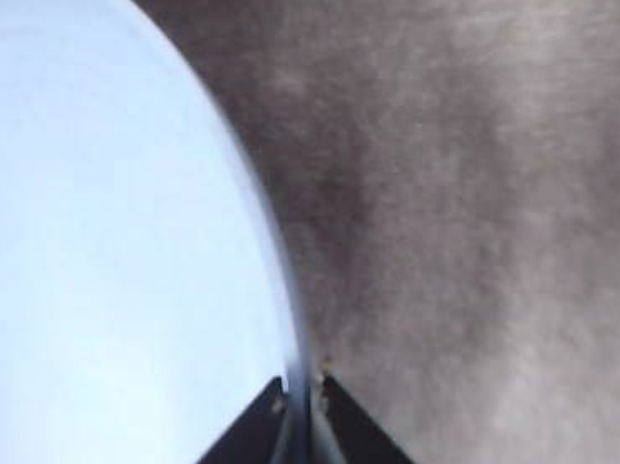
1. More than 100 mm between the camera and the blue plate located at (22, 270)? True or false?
True
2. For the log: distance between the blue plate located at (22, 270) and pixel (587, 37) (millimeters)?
150 mm
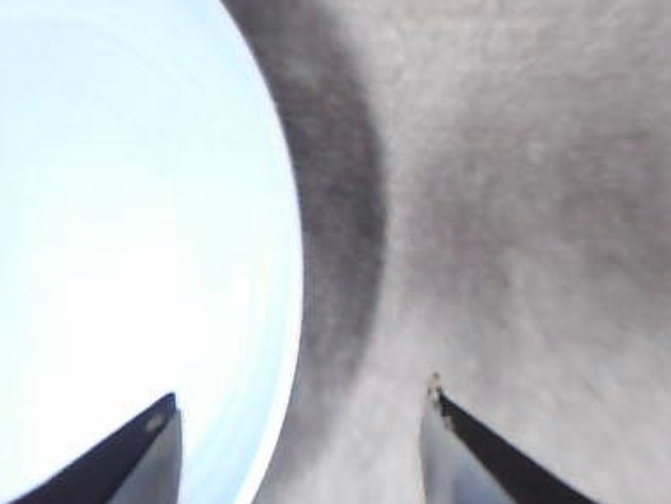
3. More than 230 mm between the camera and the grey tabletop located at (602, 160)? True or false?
False
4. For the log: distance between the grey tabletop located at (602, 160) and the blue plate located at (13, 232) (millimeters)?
159 mm
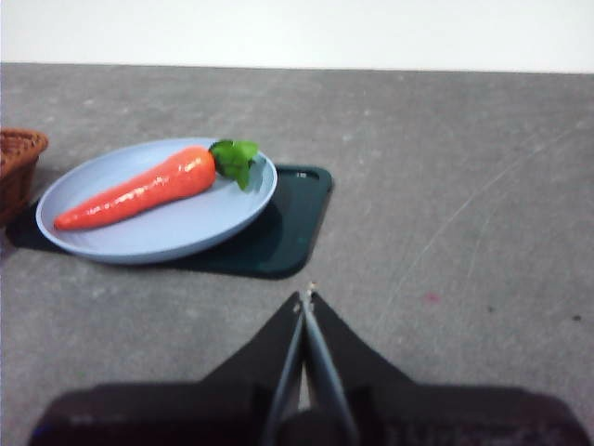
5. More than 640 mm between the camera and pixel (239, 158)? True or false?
False
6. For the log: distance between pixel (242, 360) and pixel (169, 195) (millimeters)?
311 mm
